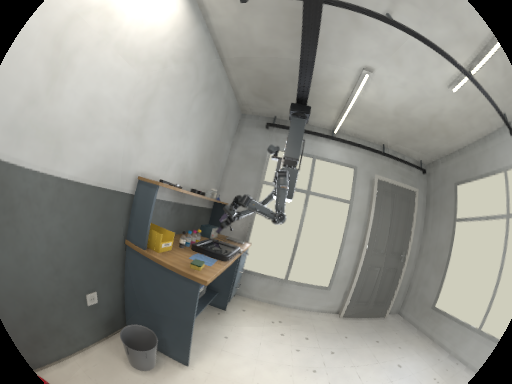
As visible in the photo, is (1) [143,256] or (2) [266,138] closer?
(1) [143,256]

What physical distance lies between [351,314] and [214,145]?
2892 mm

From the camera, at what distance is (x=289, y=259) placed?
206.5 cm

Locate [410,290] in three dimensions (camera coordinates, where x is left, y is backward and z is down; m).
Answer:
(-2.461, -1.618, 1.569)

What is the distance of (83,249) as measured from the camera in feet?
1.747

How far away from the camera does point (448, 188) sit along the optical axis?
1354mm

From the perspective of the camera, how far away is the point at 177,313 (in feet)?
2.454

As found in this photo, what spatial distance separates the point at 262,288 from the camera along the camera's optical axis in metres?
2.055

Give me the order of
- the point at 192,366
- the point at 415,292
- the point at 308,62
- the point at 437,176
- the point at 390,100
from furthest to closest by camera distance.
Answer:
1. the point at 437,176
2. the point at 415,292
3. the point at 390,100
4. the point at 308,62
5. the point at 192,366

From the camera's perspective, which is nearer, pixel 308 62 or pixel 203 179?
pixel 308 62

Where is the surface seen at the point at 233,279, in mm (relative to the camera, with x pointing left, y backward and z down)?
(239, -1654, 928)

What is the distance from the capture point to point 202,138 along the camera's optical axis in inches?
62.73

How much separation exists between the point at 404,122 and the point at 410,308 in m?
2.696

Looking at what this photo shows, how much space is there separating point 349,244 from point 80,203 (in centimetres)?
263.4

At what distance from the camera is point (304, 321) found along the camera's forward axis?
1.631m

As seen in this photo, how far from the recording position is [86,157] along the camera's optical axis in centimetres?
51.7

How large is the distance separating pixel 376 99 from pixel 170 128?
1.985 m

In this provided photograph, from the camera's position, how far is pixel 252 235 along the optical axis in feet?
7.138

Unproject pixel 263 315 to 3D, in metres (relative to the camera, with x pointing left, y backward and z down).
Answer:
(-0.089, -1.675, 1.463)

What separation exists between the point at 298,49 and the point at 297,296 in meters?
2.785

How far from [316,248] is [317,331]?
1.064m

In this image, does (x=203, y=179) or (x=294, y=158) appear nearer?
(x=294, y=158)

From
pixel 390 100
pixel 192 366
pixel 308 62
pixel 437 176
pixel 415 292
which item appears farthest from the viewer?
pixel 437 176
